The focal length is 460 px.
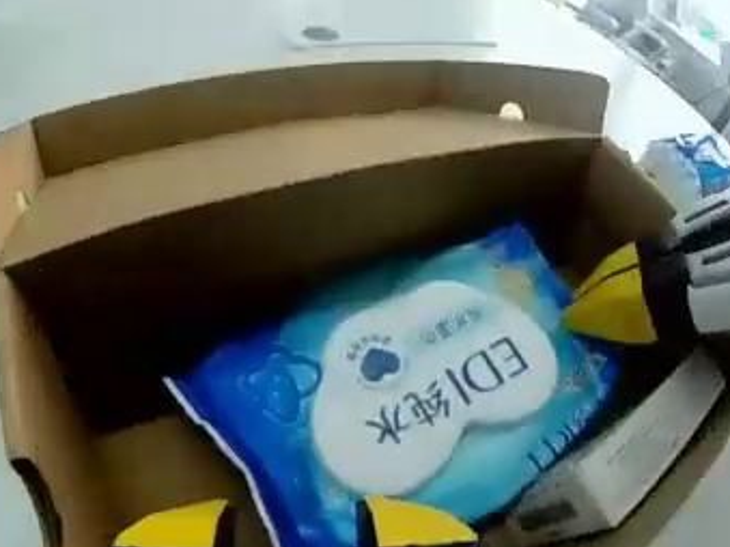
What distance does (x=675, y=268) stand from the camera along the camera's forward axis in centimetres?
15.3

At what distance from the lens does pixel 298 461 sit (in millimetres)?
148

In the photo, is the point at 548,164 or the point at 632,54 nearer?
the point at 548,164

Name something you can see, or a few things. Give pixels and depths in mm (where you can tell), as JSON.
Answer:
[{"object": "white carton", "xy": [623, 451], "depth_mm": 137}, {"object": "wipes pack", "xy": [399, 393], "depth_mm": 170}, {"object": "shoe box", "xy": [91, 184]}]

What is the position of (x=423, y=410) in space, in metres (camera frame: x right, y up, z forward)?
(0.023, -0.051, 0.167)

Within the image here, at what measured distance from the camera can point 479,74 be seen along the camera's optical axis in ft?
1.000

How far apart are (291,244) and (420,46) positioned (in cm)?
40.2

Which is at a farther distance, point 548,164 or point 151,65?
point 151,65

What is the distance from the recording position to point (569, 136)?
0.707 ft

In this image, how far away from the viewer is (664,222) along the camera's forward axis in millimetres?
207

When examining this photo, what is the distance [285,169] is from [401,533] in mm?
128

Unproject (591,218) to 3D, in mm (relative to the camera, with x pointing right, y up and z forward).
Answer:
(137, 34, 249)

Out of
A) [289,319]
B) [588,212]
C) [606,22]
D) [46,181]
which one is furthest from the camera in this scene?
[606,22]

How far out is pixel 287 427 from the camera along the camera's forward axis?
15.5 centimetres

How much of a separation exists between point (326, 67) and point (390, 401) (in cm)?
22.8

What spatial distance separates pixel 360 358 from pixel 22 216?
0.501 feet

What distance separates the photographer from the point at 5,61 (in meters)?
0.344

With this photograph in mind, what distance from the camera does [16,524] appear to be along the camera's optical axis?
12.5cm
